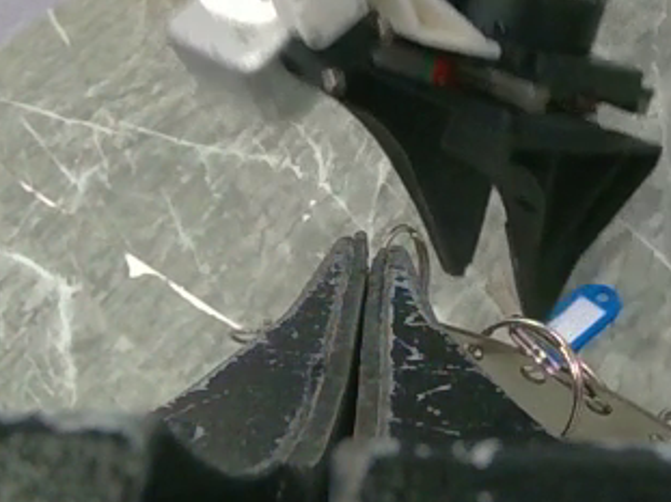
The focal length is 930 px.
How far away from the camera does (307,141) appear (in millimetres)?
533

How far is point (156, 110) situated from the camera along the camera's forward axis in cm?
59.0

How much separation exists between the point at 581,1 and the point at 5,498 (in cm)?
26.8

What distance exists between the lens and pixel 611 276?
41.4 cm

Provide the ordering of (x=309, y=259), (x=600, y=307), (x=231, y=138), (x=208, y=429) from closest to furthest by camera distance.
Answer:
(x=208, y=429)
(x=600, y=307)
(x=309, y=259)
(x=231, y=138)

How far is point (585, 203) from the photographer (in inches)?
12.43

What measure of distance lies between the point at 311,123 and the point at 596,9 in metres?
0.278

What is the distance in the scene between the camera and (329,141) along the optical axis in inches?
20.77

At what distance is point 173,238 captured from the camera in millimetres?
509

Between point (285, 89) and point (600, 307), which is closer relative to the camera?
point (285, 89)

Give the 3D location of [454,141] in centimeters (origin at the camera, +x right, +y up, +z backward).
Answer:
(3.5, 3.2, -26.7)

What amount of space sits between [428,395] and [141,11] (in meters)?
0.638

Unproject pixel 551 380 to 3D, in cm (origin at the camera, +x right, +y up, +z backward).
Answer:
(8.9, -5.3, -38.5)

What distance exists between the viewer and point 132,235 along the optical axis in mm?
518

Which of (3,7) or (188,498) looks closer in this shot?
(188,498)

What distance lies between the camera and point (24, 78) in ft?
2.153

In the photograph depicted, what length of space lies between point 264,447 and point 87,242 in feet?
1.536
